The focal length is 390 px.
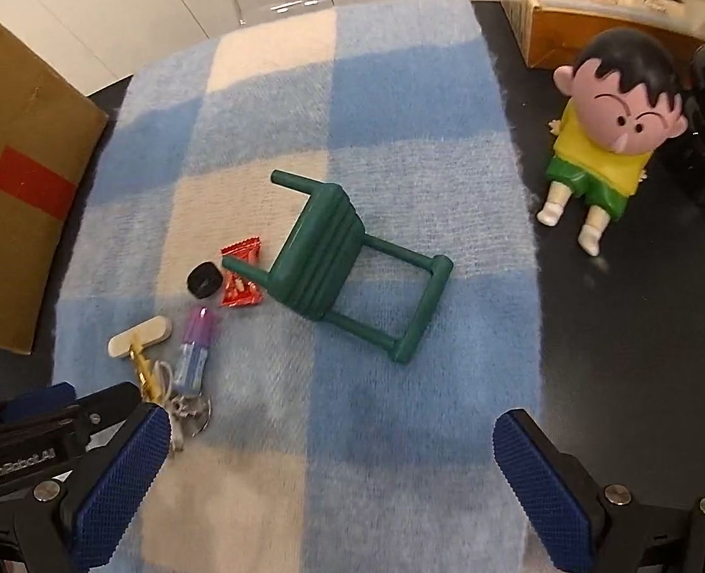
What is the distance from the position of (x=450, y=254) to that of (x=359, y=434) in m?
0.114

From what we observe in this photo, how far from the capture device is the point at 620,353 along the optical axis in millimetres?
183

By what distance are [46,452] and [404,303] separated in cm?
19.4

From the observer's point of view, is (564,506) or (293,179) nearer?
(564,506)

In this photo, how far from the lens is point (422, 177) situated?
240 millimetres

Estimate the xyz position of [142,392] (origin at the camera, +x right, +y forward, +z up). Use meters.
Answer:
(-0.141, 0.230, -0.071)

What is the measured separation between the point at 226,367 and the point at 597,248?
0.784 feet

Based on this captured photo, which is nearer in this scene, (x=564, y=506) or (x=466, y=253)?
(x=564, y=506)

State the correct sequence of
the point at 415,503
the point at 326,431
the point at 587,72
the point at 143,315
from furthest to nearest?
the point at 143,315, the point at 326,431, the point at 415,503, the point at 587,72

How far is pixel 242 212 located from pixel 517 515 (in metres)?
0.261

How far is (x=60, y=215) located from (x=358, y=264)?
0.323 m

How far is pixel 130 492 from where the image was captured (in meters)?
0.078

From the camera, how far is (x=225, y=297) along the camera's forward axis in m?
0.239

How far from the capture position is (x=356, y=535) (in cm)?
18.8

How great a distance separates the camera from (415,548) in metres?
0.179

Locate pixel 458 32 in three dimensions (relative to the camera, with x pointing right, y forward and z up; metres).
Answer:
(0.092, 0.270, 0.214)

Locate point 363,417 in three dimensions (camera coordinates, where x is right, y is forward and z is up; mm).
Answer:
(6, 208, -72)

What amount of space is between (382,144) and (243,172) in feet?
0.342

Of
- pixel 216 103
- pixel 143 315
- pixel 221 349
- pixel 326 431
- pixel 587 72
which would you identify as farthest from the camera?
pixel 216 103

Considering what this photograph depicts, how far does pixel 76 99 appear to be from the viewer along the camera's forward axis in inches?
12.10

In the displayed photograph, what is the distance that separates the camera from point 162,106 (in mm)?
330

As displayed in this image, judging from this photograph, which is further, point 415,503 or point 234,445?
point 234,445

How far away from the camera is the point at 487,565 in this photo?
16.6cm
